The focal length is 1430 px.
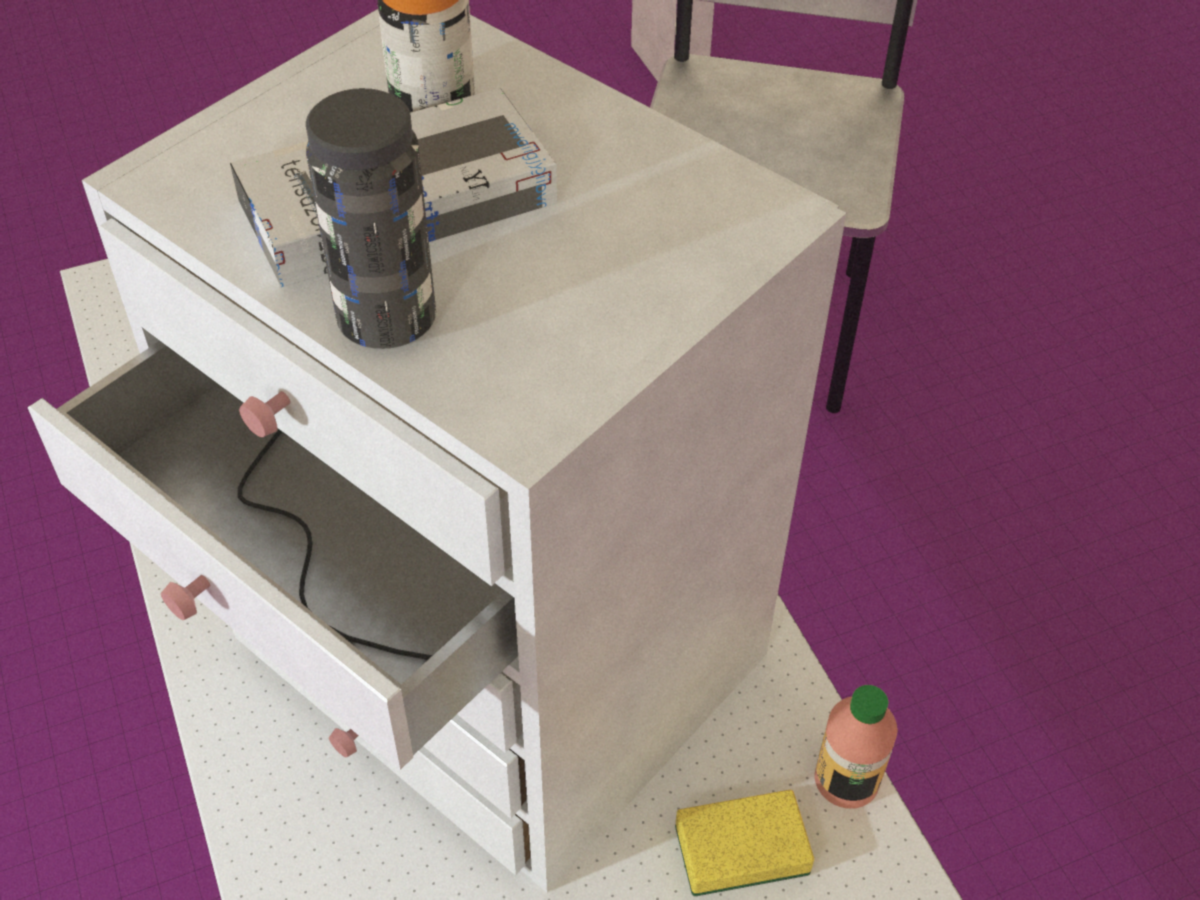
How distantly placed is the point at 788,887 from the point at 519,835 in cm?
24.2

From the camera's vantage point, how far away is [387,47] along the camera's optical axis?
0.98 metres

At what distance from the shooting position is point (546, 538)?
858 millimetres

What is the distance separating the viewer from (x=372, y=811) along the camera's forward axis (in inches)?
50.01

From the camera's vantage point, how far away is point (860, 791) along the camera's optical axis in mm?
1252

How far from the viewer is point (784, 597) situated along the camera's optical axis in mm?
2418

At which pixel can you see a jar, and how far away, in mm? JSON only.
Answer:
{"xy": [371, 216], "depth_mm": 791}

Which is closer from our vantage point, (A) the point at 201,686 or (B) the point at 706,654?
(B) the point at 706,654

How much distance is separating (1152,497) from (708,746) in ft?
5.07

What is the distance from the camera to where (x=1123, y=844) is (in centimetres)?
213.5

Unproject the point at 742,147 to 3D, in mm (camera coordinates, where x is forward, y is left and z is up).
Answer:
(2468, -245, 520)

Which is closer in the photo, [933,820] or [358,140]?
[358,140]

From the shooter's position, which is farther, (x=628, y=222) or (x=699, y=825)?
(x=699, y=825)

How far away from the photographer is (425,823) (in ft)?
4.14

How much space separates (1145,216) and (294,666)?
2.60 meters

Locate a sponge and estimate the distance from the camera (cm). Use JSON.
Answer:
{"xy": [743, 842], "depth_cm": 122.2}

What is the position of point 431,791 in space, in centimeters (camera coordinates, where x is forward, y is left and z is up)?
(123.3, 14.5, -29.4)

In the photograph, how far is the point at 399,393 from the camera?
85.3 cm

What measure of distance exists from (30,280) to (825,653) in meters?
1.76
